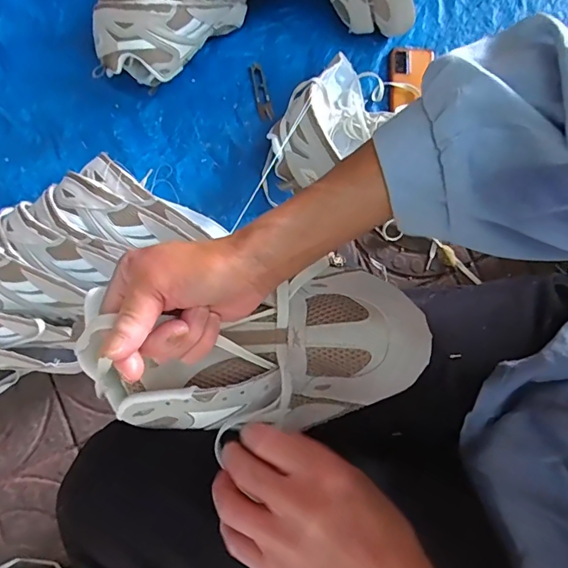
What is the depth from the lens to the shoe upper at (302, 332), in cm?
31.9
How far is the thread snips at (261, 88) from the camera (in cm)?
76.3
